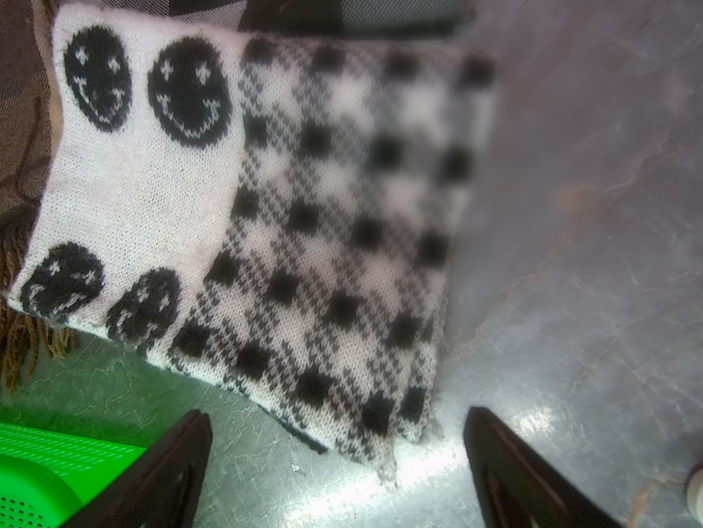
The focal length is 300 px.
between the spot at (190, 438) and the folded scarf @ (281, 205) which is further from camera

The folded scarf @ (281, 205)

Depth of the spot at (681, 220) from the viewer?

18.2 centimeters

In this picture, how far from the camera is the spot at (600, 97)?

19.4 centimeters

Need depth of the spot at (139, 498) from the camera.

6.2 centimeters

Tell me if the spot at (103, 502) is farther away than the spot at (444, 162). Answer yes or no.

No

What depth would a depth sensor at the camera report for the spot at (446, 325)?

20.3 centimeters

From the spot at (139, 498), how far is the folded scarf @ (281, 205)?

14.2 centimeters

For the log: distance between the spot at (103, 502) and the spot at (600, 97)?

28.5 centimeters

